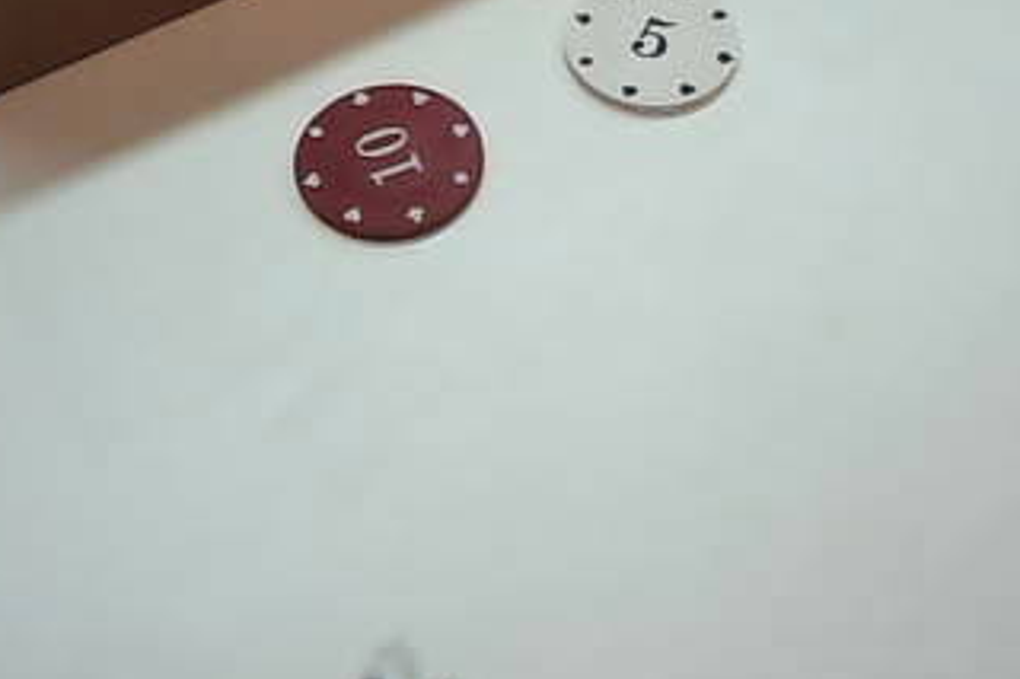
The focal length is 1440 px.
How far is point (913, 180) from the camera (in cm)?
28.9
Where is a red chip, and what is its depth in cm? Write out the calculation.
Position in the image: (393, 154)
Opposite edges: (294, 164), (482, 164)
Span in the image = 482 - 294 = 188 px
Physical span ≈ 3.8 cm
Distance = focal length × physical span / span in the image = 1440 × 3.8 / 188 = 29.1 cm
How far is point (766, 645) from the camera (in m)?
0.23
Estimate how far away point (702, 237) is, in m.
0.28
